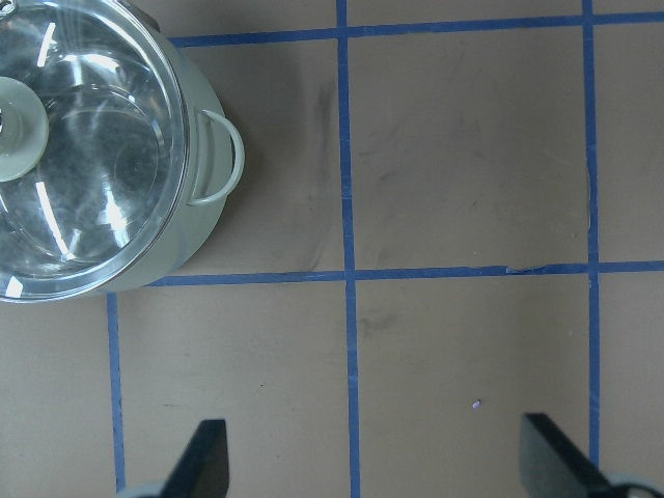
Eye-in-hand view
How deep is the lid relative to the fingertips, in the gripper's pointing direction, in millimeters? Leave out the unit.

263

Checking alignment with the lid: does the arm go left or right?

left

in gripper-cam coordinates, is the lid an up move or a down move?

up

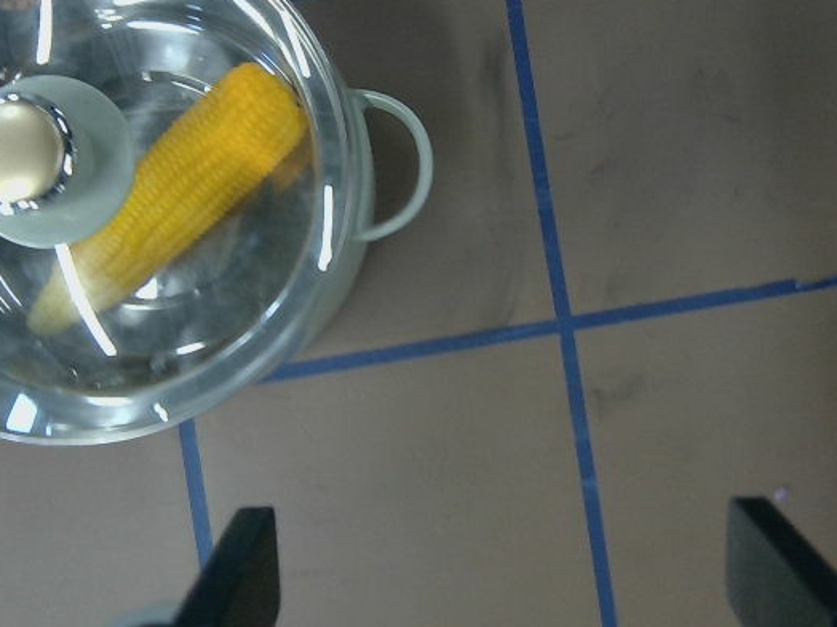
How deep is the lid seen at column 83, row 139 relative to the fingertips, in the gripper's pointing direction, in millimeters? Leave out the unit.

131

Checking alignment with the lid: does the arm go left or right?

left

in gripper-cam coordinates, is the lid an up move or a down move?

up

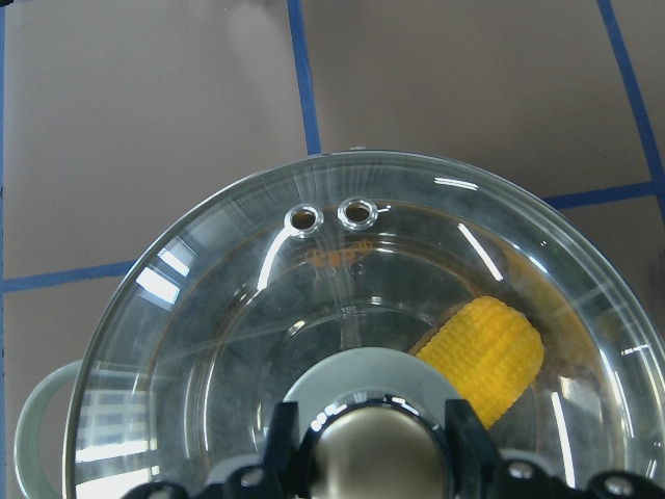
How deep is the lid relative to the fingertips, in the gripper's pointing direction, in millimeters? Leave out the unit.

92

Checking alignment with the lid: does the arm go left or right?

left

in gripper-cam coordinates, is the lid an up move or a down move?

up

